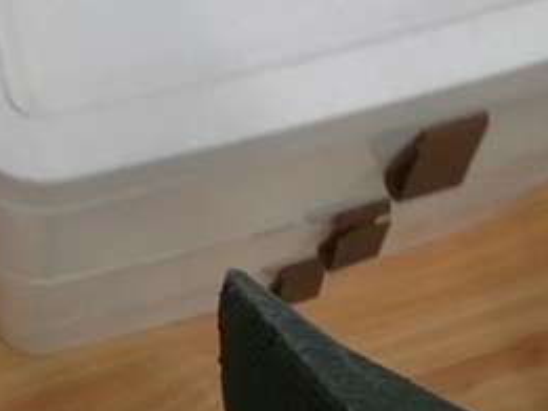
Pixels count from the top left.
Prompt: Depth-wise, which is further back, the surface at (473, 74) or the surface at (265, 334)?
(a) the surface at (473, 74) (b) the surface at (265, 334)
Response: a

Prompt: what depth is the surface at (194, 409) at
(a) 69.8 cm (b) 43.9 cm
Response: b

Prompt: The surface at (49, 208) vs the surface at (326, 370): how much deeper into the scene is the first?
(a) 7.2 cm (b) 11.4 cm (c) 4.5 cm
Response: b

Prompt: Tell me how far into the scene the surface at (49, 110) sits, measured from the camera.
(a) 30.9 cm (b) 21.2 cm
Response: b

Prompt: How far away does the surface at (462, 269) sit from the point where this was shot?
(a) 15.7 cm (b) 8.8 cm (c) 27.9 cm (d) 49.5 cm
Response: d

Prompt: Please compute the straight-line distance between the surface at (49, 208) and the surface at (462, 269).
(a) 18.2 cm (b) 31.4 cm
Response: b

